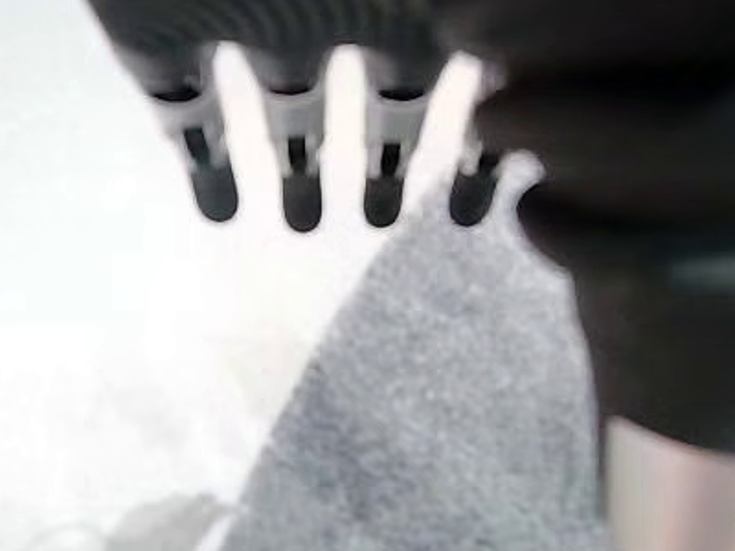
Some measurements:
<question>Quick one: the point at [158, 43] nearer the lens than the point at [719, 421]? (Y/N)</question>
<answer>N.</answer>
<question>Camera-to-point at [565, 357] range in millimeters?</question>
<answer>Roughly 706 millimeters.</answer>
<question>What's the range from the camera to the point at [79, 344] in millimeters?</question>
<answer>It's roughly 598 millimeters from the lens.</answer>
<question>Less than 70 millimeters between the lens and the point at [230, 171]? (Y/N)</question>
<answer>N.</answer>
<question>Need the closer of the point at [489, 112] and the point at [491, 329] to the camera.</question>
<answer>The point at [489, 112] is the nearer one.</answer>
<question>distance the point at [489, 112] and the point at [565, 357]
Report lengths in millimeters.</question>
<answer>My estimate is 688 millimeters.</answer>
